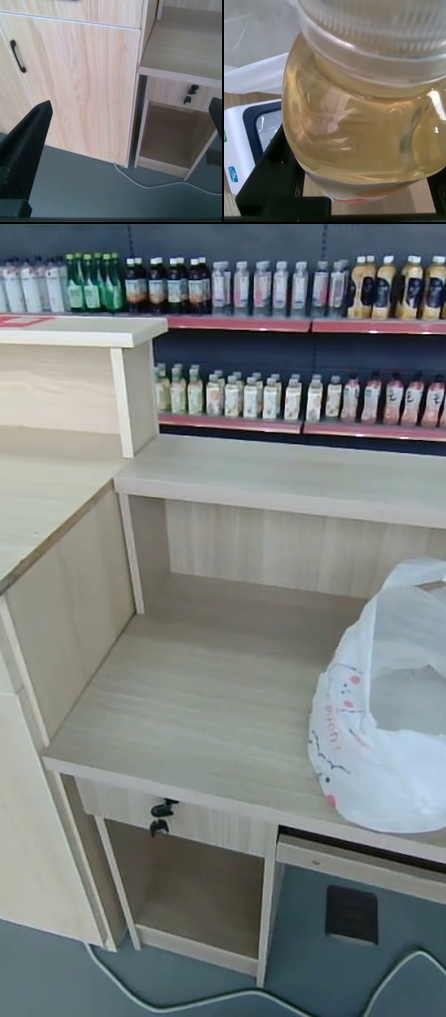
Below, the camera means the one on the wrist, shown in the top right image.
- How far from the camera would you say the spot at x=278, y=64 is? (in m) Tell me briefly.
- Looking through the camera, the spot at x=278, y=64 is about 0.221 meters away.
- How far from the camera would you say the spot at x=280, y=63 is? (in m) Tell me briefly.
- Looking through the camera, the spot at x=280, y=63 is about 0.222 meters away.
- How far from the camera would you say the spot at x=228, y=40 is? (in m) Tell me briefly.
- Looking through the camera, the spot at x=228, y=40 is about 0.276 meters away.
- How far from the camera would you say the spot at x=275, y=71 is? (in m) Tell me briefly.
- Looking through the camera, the spot at x=275, y=71 is about 0.218 meters away.
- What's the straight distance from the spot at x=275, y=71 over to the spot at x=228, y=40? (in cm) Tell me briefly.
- Taking depth into account, the spot at x=275, y=71 and the spot at x=228, y=40 are 11.3 centimeters apart.
